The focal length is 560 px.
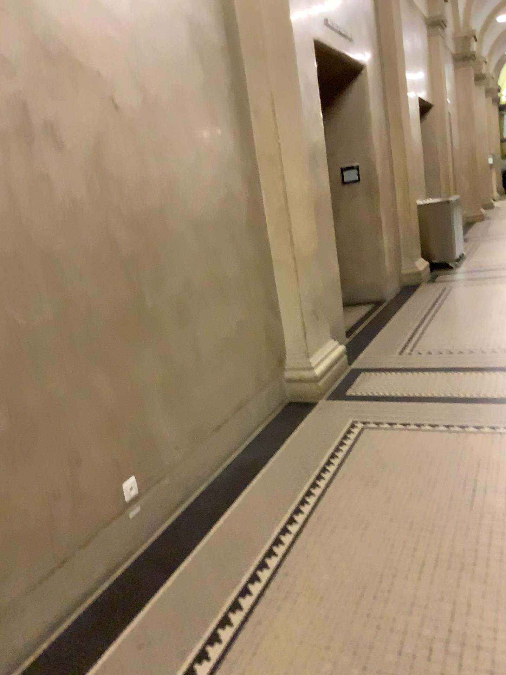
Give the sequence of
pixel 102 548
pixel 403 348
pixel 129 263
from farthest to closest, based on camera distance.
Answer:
pixel 403 348
pixel 129 263
pixel 102 548

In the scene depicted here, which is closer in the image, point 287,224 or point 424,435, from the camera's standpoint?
point 424,435

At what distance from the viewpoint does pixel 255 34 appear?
11.5 feet

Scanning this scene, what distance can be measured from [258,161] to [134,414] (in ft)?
6.60

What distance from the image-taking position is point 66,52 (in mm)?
2232

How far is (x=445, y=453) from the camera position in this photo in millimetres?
2926

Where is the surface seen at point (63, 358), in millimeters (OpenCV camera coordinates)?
(-728, 110, 2158)

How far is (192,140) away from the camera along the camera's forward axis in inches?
121

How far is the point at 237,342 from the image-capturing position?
3455 millimetres

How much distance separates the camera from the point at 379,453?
3029 millimetres

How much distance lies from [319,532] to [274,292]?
74.1 inches

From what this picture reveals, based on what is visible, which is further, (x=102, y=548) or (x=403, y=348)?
(x=403, y=348)

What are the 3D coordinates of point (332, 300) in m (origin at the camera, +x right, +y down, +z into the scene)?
(0.69, -0.26, 4.84)

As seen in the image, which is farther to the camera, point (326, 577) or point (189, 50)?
point (189, 50)

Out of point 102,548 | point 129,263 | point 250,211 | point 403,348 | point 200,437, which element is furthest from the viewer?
point 403,348

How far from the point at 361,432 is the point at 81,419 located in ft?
5.73

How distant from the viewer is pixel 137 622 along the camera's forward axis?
2.04 m

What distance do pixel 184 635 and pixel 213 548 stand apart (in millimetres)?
508

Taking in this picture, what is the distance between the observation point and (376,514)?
247 centimetres

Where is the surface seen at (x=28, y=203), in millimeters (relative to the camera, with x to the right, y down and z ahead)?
(-809, -461, 2029)

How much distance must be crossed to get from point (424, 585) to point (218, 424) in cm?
152

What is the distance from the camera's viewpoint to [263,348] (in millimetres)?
3781

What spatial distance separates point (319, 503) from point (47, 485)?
124 cm
